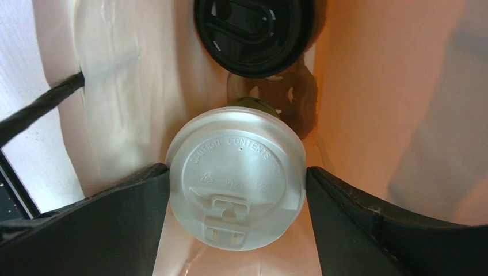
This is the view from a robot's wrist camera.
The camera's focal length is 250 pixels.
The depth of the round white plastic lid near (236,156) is 13.4 cm.
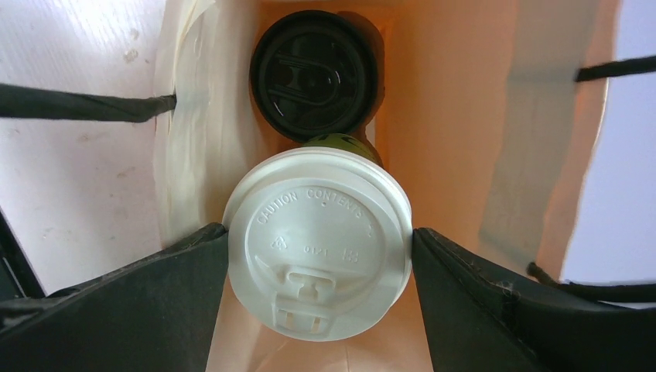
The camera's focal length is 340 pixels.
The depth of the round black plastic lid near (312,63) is 19.3 cm.
